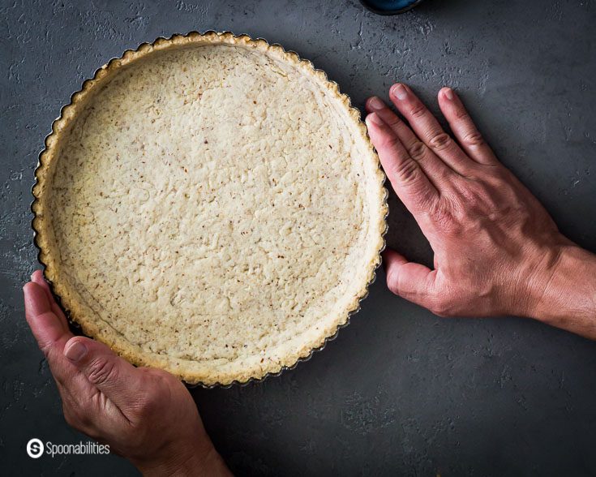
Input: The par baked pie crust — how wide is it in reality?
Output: 9.7 in.
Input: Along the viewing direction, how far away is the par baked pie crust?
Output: 19.6 in.
